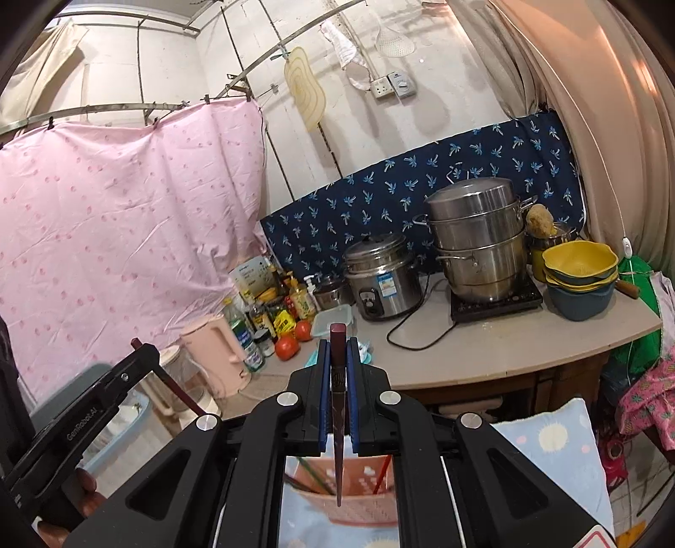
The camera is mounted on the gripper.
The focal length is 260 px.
3D distance between point (462, 124) and point (373, 302)	0.825 metres
3D distance between point (256, 184) and point (461, 219)	1.006 metres
3D distance between point (355, 262) and point (165, 331)	0.713 metres
nearer to lens (point (462, 124) / point (256, 184))	Point (462, 124)
point (165, 331) z-depth	0.758 metres
